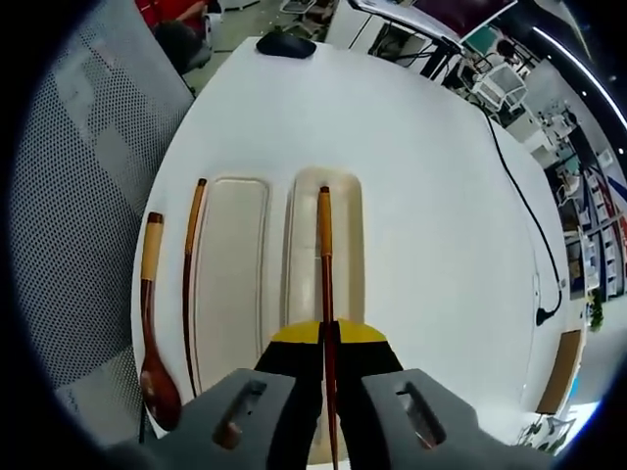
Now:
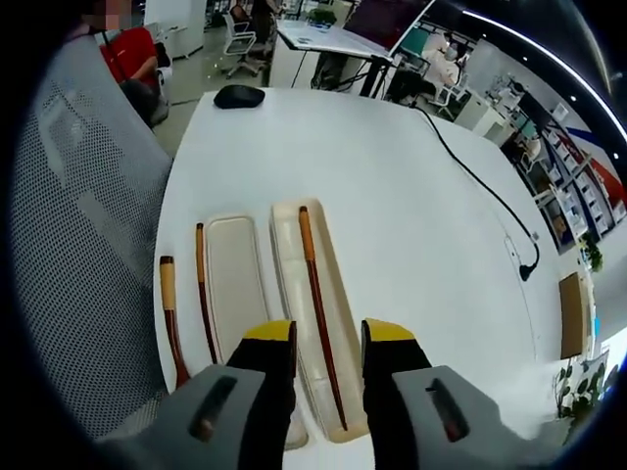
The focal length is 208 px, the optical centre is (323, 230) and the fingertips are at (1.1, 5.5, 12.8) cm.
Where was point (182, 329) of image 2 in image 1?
[158, 302]
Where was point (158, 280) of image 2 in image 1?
[142, 241]
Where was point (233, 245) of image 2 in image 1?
[237, 213]
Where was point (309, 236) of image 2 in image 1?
[328, 225]
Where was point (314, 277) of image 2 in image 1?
[328, 277]
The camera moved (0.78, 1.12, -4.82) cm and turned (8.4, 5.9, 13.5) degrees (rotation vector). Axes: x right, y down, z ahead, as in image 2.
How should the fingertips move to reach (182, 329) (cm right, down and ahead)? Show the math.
In image 1: (158, 302)
Lens distortion: too large to triangulate
Depth ~ 14.2 cm
Right of the camera ~ -12.9 cm
Down from the camera ~ 9.0 cm
From the fingertips = (right, down, depth) - fingertips = (-12.9, 9.0, 14.2) - (1.1, 5.5, 12.8) = (-14.0, 3.5, 1.4) cm
Between the fingers? no
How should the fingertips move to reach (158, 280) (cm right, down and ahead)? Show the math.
In image 1: (142, 241)
Lens distortion: too large to triangulate
Depth ~ 15.6 cm
Right of the camera ~ -16.7 cm
Down from the camera ~ 5.0 cm
From the fingertips = (right, down, depth) - fingertips = (-16.7, 5.0, 15.6) - (1.1, 5.5, 12.8) = (-17.8, -0.5, 2.8) cm
Between the fingers? no
